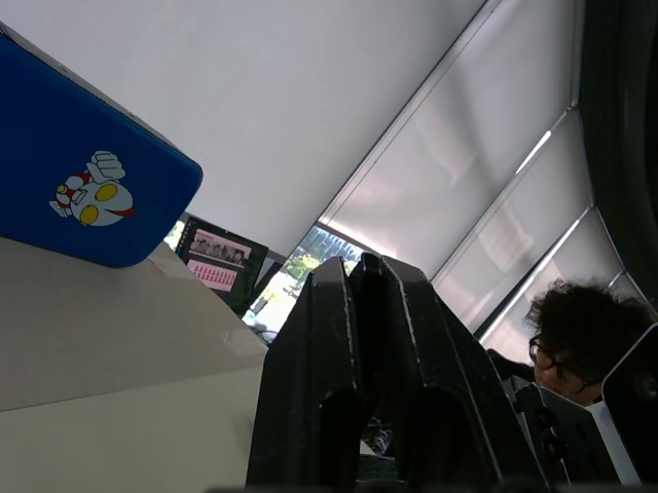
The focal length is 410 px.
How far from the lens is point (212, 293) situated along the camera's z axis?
30.38 inches

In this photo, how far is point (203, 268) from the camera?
1.032 m

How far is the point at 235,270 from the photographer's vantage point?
1.160 m

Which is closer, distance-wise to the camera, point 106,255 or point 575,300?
point 106,255

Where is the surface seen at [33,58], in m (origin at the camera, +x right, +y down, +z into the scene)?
(-0.290, -0.184, 0.394)

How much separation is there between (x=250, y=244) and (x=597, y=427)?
3.654 ft

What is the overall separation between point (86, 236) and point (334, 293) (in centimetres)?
53.8

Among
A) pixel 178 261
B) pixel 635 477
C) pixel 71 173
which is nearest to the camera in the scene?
pixel 635 477

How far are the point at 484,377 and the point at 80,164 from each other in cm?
52.5

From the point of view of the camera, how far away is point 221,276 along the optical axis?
1.108 m

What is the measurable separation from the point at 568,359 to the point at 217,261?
0.849 m

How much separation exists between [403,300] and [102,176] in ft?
1.712

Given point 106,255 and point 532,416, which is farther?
point 106,255

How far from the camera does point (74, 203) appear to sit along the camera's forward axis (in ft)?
1.582

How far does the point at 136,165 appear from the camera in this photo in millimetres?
524

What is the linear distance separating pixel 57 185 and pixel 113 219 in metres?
0.085

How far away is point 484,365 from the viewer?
0.065 meters

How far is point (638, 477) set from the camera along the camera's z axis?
0.416 ft

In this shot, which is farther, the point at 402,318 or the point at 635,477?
the point at 635,477

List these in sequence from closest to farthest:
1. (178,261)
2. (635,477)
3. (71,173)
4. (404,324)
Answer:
1. (404,324)
2. (635,477)
3. (71,173)
4. (178,261)

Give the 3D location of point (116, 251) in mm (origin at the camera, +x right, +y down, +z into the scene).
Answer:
(-293, 8, 556)

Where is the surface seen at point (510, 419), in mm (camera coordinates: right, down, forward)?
(28, 27, 61)

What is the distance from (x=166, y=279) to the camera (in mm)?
670
